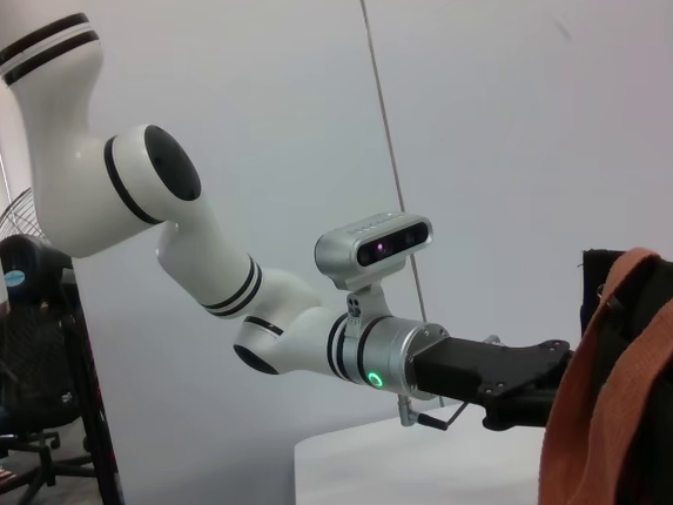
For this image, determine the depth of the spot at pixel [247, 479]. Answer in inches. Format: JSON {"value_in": 34.4}
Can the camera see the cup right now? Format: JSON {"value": false}
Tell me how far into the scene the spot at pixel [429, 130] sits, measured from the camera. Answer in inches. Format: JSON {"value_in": 33.7}
